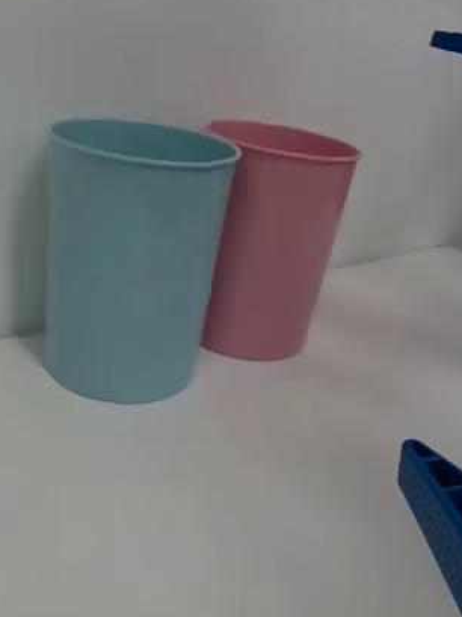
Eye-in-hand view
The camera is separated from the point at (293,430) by fifty-two centimetres.
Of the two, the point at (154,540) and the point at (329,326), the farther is the point at (329,326).
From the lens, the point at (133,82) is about fifty-six centimetres away.
